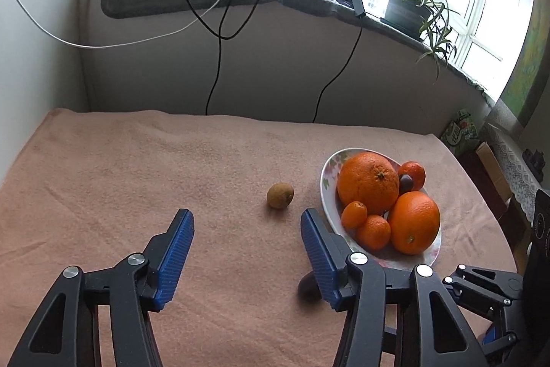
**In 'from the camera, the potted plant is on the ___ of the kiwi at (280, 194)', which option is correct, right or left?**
right

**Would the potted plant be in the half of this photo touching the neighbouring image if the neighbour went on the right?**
yes

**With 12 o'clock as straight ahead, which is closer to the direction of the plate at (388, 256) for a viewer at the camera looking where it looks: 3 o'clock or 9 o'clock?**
3 o'clock

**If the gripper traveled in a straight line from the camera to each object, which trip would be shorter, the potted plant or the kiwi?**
the kiwi

